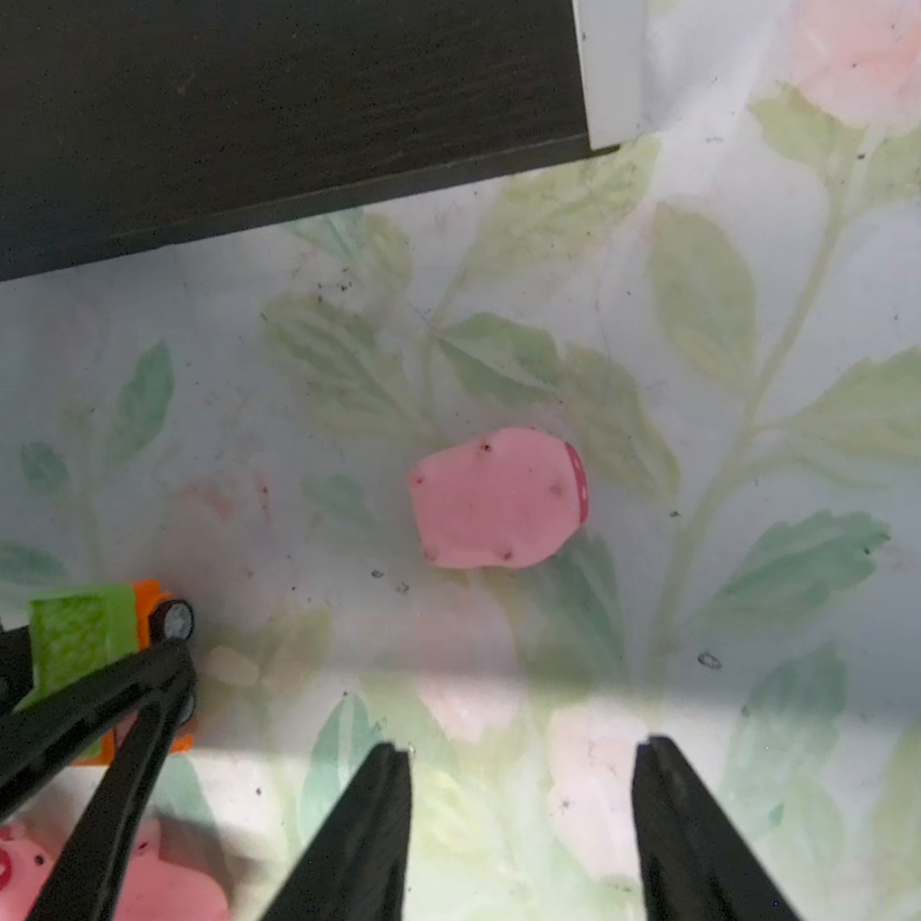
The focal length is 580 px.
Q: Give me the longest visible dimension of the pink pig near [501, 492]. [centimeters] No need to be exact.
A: I'd say 4 cm.
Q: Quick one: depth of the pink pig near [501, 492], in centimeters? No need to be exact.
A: I'd estimate 13 cm.
